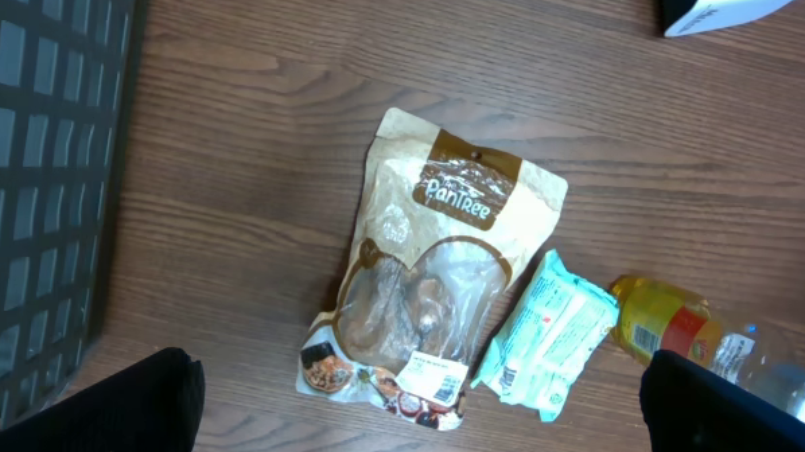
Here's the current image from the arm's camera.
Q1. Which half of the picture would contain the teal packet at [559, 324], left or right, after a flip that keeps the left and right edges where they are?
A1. right

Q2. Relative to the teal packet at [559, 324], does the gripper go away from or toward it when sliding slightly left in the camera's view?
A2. away from

